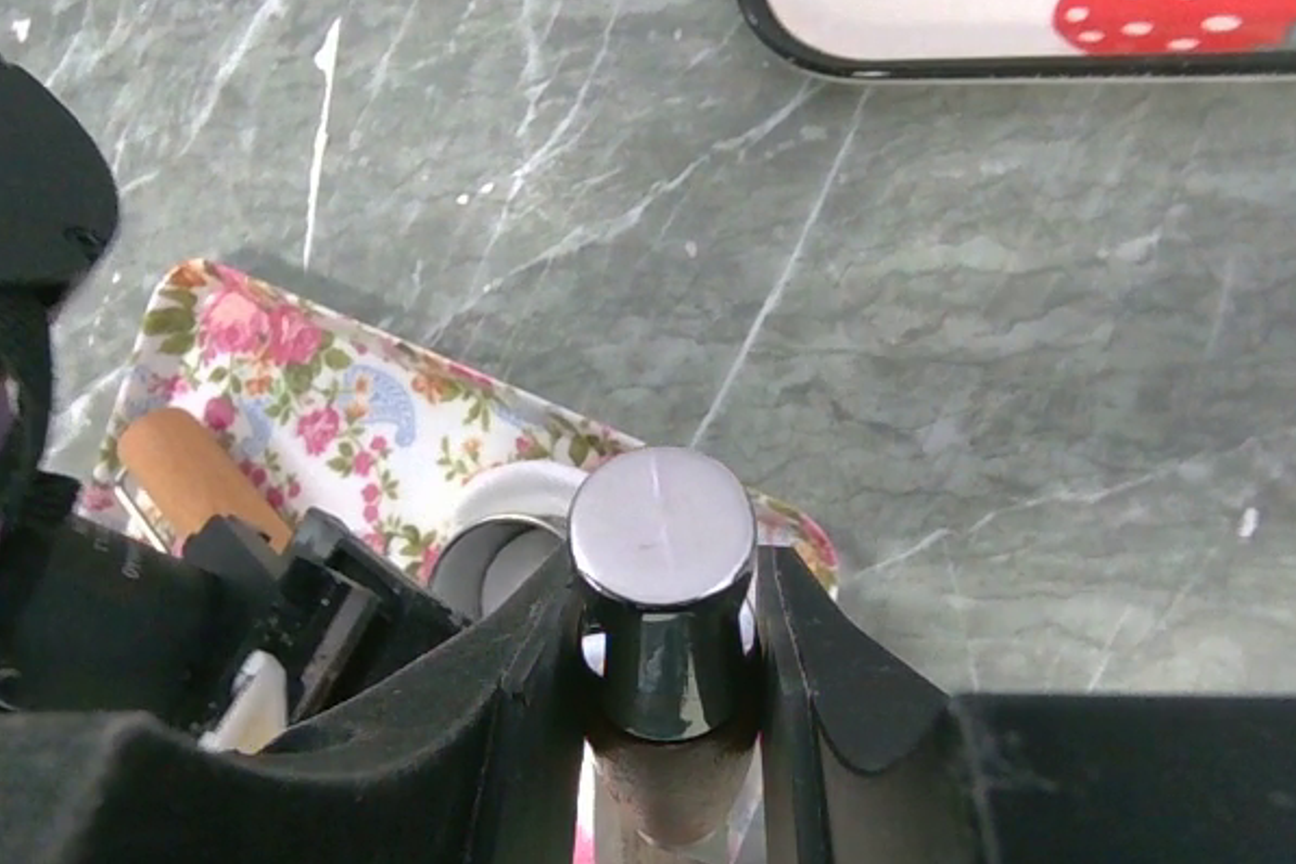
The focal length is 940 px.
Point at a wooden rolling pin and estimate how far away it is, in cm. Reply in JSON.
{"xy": [183, 467], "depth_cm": 34.6}
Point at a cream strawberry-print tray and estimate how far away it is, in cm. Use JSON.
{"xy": [878, 5], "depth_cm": 29.6}
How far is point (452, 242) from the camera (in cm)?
34.7
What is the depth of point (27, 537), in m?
0.163
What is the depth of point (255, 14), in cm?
38.3
